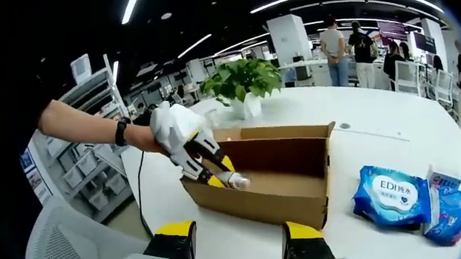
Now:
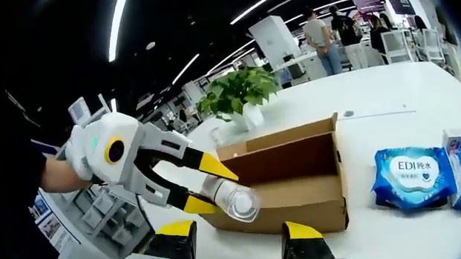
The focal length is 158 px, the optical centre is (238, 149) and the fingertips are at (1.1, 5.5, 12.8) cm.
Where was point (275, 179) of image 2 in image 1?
[263, 168]
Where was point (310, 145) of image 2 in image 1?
[303, 146]
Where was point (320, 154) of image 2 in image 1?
[311, 156]
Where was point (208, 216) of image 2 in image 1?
[193, 192]
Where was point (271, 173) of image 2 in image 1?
[261, 163]
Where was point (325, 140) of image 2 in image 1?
[318, 144]
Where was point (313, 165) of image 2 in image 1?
[302, 164]
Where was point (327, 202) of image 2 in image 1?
[310, 199]
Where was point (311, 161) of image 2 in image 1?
[301, 159]
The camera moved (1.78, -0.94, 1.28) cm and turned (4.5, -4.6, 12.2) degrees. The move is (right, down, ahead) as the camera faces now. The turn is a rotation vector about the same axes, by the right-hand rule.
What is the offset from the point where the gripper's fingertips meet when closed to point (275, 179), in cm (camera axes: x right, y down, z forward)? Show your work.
Same point in image 1: (263, 168)
Lens distortion: small
Without the rotation = (263, 168) rotated by (-4.5, 4.6, -12.2) degrees = (281, 174)
Disparity in x = 281 - 275 = 6 px, too small to triangulate
Depth by eye: about 38.1 cm
Right of the camera: about 9.0 cm
Down from the camera: about 7.4 cm
From the fingertips = (right, down, depth) - fingertips = (9.0, 7.4, 38.1) - (1.1, 5.5, 12.8) = (7.9, 1.9, 25.3) cm
If I closed now, would that point be between the fingertips? no
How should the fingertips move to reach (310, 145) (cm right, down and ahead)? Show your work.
Same point in image 1: (303, 146)
Lens distortion: small
Without the rotation = (303, 146) rotated by (-4.5, 4.6, -12.2) degrees = (317, 143)
Disparity in x = 317 - 310 = 7 px, too small to triangulate
Depth by eye: about 29.1 cm
Right of the camera: about 14.3 cm
Down from the camera: about -0.8 cm
From the fingertips = (right, down, depth) - fingertips = (14.3, -0.8, 29.1) - (1.1, 5.5, 12.8) = (13.2, -6.3, 16.3) cm
If I closed now, would that point be between the fingertips? no
